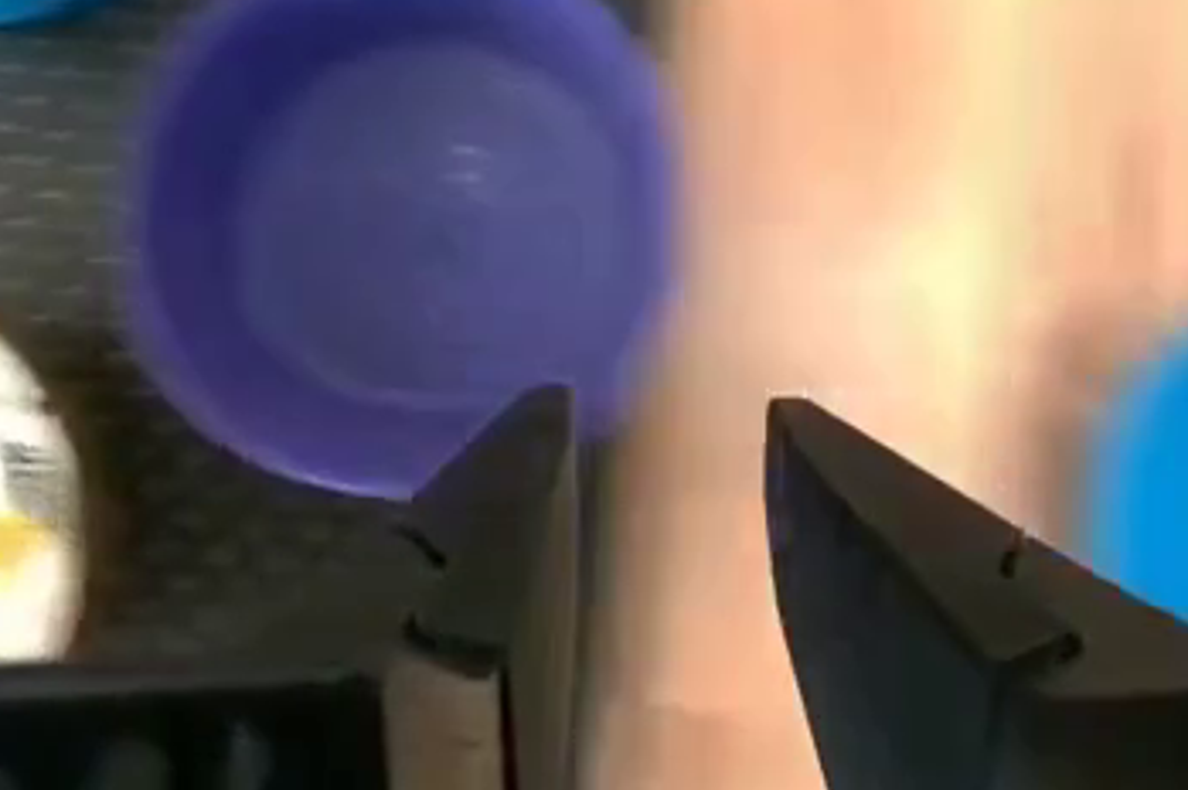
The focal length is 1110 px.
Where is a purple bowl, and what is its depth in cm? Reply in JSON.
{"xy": [406, 185], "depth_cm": 27.6}
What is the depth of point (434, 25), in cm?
26.6
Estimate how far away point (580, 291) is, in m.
0.27
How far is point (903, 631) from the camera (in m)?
0.07
